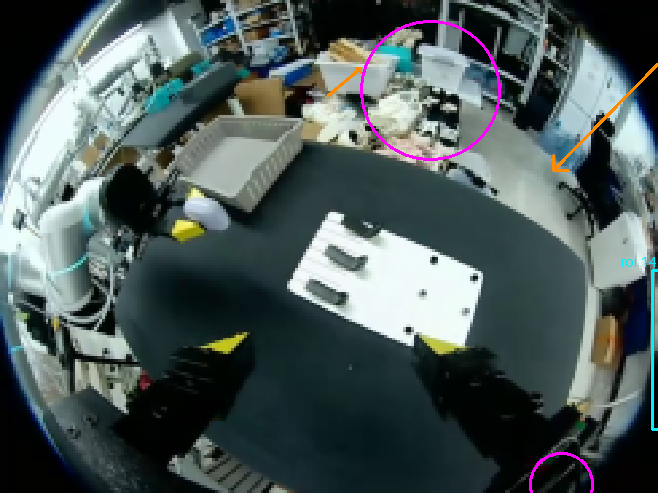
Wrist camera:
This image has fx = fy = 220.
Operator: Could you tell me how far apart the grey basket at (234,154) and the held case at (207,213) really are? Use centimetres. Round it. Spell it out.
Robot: Forty-four centimetres.
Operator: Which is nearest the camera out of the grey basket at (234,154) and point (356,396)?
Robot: Point (356,396).
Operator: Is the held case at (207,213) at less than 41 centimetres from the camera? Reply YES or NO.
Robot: YES.
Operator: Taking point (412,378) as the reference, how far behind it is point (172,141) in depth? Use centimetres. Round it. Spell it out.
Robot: Fifty-three centimetres.
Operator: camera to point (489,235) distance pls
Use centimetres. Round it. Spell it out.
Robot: Thirty-four centimetres.
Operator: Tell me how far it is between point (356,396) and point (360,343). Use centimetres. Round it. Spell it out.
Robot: Nine centimetres.
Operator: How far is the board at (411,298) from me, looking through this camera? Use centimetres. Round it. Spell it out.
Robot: Thirty-two centimetres.
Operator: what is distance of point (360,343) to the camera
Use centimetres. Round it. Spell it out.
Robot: Thirty-one centimetres.
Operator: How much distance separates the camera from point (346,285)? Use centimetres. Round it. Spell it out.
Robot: Thirty-four centimetres.
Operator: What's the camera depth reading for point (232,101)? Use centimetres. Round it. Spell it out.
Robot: One hundred three centimetres.
